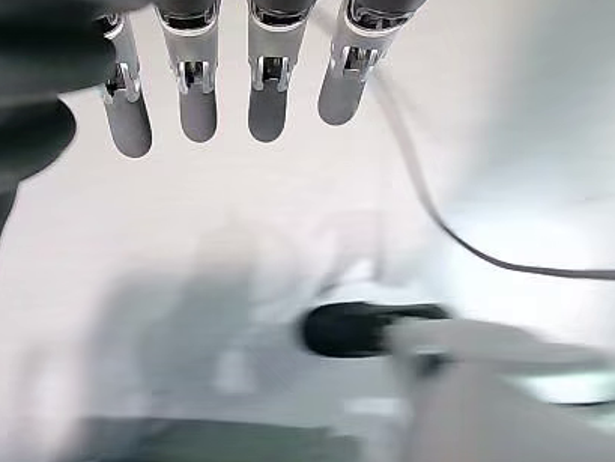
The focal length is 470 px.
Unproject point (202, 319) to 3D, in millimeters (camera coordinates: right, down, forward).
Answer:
(-153, 129, 673)

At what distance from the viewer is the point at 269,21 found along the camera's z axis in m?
0.136

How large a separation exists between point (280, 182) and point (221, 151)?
0.103m

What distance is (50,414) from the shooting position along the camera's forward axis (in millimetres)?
674

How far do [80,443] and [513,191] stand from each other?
2.306ft

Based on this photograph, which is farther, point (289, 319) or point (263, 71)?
point (289, 319)

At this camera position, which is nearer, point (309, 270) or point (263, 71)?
point (263, 71)

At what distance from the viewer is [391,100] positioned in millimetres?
689

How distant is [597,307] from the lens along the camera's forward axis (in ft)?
2.142

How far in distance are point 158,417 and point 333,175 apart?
431 mm

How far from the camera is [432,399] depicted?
0.298m

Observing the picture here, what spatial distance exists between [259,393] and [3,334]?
42.6 centimetres

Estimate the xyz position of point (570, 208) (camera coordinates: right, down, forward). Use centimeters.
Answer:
(32.0, -2.7, 66.1)

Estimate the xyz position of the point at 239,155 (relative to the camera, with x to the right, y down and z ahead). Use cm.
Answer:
(-10.1, -11.2, 70.1)

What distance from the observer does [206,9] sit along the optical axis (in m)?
0.127

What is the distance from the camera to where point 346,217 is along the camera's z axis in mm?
677

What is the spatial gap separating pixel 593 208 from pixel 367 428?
0.392 meters

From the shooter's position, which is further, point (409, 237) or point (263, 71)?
point (409, 237)

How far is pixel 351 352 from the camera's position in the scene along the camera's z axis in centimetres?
60.8

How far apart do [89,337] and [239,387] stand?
0.809 ft

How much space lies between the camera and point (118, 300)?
0.686 meters
